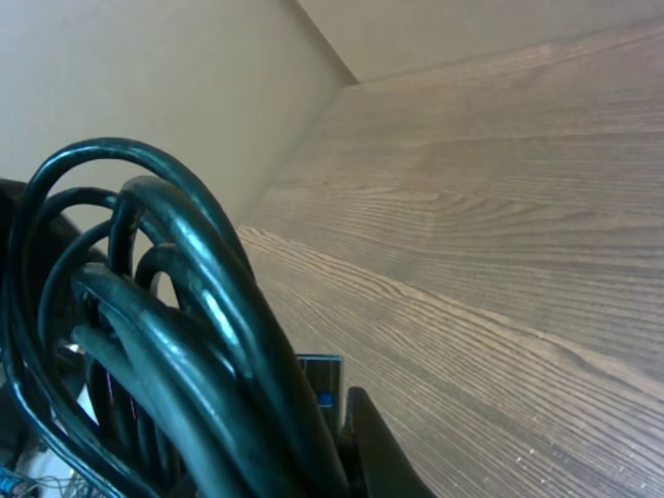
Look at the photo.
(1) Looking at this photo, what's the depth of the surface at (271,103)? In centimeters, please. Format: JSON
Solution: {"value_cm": 91.6}
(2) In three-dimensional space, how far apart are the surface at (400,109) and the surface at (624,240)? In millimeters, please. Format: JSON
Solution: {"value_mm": 459}
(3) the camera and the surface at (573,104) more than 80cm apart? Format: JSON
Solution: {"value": false}
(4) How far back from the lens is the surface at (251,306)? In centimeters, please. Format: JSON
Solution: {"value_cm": 7.3}
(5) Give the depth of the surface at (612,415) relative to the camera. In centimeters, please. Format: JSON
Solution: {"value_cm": 29.7}
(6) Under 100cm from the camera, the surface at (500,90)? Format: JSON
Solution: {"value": true}
